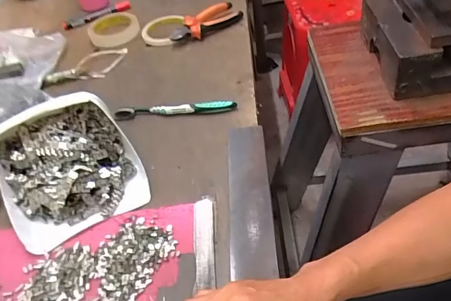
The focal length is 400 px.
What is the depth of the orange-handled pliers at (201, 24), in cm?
77.1
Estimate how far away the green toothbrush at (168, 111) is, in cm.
60.4
